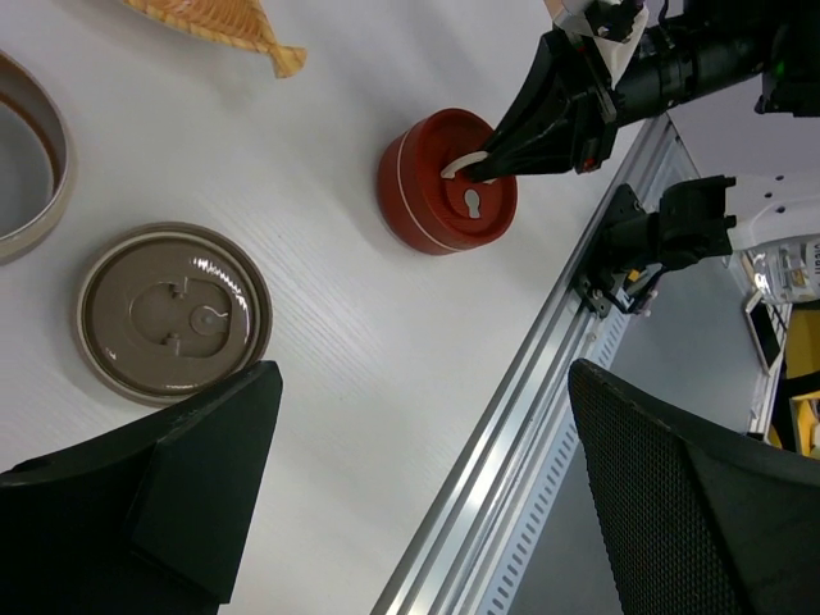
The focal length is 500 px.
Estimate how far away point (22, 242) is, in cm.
24.2
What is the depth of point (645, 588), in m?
0.098
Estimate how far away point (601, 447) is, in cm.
12.2
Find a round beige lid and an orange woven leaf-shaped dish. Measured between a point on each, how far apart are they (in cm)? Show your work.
Round beige lid: at (174, 301), depth ≈ 31.9 cm
Orange woven leaf-shaped dish: at (228, 22), depth ≈ 33.5 cm
Gap in the image plane ≈ 19.1 cm
Depth gap = 33.5 - 31.9 = 1.6 cm
Straight-line distance = √(gap in the image plane² + depth gap²) = √(19.1² + 1.6²) = 19.2 cm
